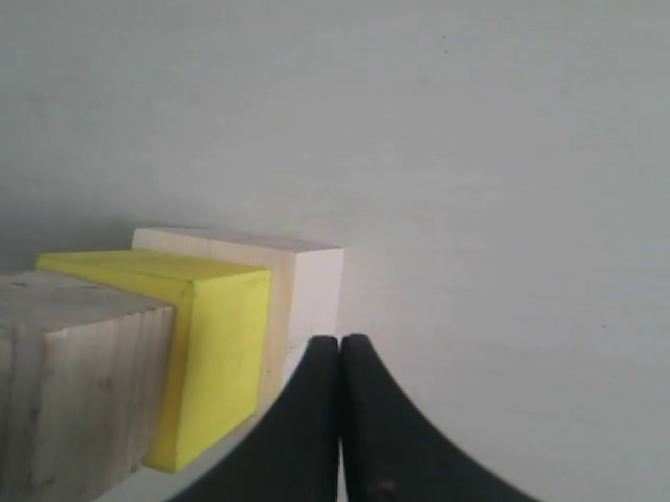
**Question:** Guess how far point (510, 74) is from the lens. [cm] Use a full sentence.
**Answer:** Seen from the camera, point (510, 74) lies at a depth of 26 centimeters.

**Question:** What is the depth value of point (348, 234) (cm)? Use a full sentence.
**Answer:** The camera's distance to point (348, 234) comes out to 29 centimeters.

**Question:** Which is at less depth: point (258, 299) or point (564, 372)? Use a full sentence.
**Answer:** Of point (258, 299) and point (564, 372), the one in front from the camera's view is point (258, 299).

**Question:** What is the direct line distance between point (510, 74) and point (639, 349) (cm)? Use a full sentence.
**Answer:** The segment joining point (510, 74) and point (639, 349) has a length of 15 centimeters.

**Question:** What's the z-distance of point (555, 82) from the camera (cm)? Use a full sentence.
**Answer:** Looking through the camera, point (555, 82) is about 26 centimeters away.

**Question:** What is the distance between the camera and point (651, 307) (cm)? Use a full sentence.
**Answer:** Point (651, 307) is at a depth of 25 centimeters.

**Question:** So how far away from us is point (639, 349) in this picture (cm)? Use a full sentence.
**Answer:** Point (639, 349) appears at a camera distance of 25 centimeters.

**Question:** Please determine how far apart point (348, 234) and point (555, 82) are. [cm] Use a full sentence.
**Answer:** Measured point to point, point (348, 234) and point (555, 82) are 13 centimeters apart.

